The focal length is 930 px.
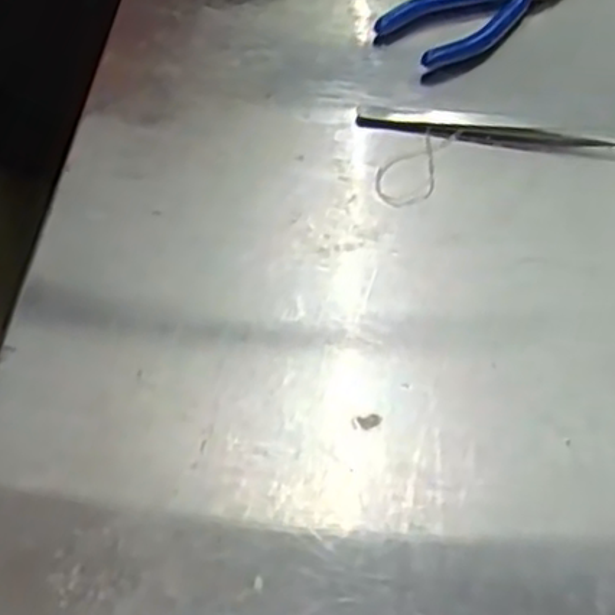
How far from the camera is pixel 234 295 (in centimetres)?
38.1

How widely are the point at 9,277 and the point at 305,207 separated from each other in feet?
3.131

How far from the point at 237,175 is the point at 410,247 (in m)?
0.086

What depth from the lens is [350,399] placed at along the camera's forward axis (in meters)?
0.349

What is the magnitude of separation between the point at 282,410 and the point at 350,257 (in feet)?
0.263

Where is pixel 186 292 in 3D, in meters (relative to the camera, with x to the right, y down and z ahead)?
(-0.050, -0.006, 0.383)

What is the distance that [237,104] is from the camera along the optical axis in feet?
1.472

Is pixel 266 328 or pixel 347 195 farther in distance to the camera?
pixel 347 195

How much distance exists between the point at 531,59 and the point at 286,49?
129 mm

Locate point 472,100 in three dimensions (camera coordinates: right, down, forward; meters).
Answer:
(0.083, -0.104, 0.465)

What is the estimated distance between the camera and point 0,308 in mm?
1283

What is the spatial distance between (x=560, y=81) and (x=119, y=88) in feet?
0.734

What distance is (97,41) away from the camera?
0.632 metres

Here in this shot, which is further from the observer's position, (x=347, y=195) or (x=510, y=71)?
(x=510, y=71)

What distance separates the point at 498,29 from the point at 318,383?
23.7 centimetres

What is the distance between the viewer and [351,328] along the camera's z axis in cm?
37.0

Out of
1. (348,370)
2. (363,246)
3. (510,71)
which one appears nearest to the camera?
(348,370)

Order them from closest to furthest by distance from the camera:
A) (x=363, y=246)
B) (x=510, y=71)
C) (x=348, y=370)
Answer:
(x=348, y=370), (x=363, y=246), (x=510, y=71)

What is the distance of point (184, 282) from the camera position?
0.385 metres

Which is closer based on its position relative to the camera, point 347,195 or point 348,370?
point 348,370

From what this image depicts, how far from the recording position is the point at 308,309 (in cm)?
37.6

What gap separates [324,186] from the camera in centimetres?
41.8

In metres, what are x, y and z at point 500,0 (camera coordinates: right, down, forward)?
(0.104, -0.165, 0.495)
